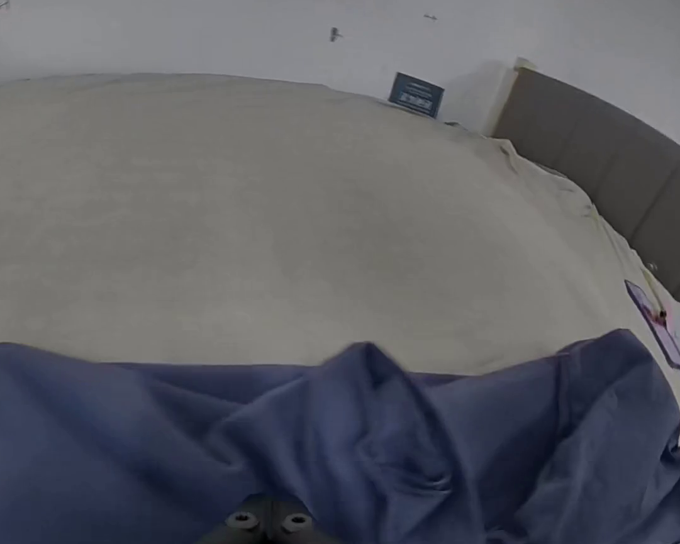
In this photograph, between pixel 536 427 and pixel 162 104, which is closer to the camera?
pixel 536 427

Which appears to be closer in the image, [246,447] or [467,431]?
[246,447]

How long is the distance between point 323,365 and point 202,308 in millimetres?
73

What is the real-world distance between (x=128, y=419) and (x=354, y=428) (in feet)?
0.299

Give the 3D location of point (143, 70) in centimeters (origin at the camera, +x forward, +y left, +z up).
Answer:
(82.4, 51.7, 60.8)

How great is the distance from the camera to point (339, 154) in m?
0.431

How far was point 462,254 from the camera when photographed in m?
0.327

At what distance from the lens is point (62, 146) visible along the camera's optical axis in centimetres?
28.3

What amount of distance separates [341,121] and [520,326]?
0.463m

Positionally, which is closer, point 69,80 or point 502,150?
point 69,80

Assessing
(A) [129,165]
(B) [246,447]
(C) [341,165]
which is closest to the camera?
(B) [246,447]

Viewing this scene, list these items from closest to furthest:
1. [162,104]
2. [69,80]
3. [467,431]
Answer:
[467,431]
[162,104]
[69,80]

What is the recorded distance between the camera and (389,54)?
3.254 feet

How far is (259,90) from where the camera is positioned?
70.1 cm

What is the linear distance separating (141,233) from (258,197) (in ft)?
0.344

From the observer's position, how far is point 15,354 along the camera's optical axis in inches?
4.32

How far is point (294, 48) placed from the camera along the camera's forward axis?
0.920 m

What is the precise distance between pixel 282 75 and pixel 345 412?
1.051 meters

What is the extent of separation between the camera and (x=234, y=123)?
1.416ft

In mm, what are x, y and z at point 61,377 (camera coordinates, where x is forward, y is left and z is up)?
(110, 113, -39)

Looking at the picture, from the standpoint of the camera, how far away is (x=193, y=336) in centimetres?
16.2

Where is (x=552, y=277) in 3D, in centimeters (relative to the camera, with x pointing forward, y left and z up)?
(37.6, -24.8, 0.5)

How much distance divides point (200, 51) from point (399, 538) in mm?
1113
